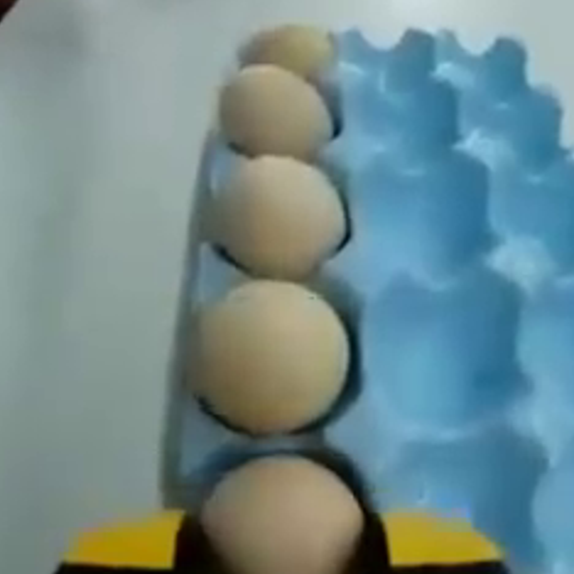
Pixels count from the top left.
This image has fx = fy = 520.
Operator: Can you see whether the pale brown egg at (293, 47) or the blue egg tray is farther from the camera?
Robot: The pale brown egg
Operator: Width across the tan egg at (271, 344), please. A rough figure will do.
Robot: 0.04 m
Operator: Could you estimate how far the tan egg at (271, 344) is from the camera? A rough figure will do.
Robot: 0.12 m
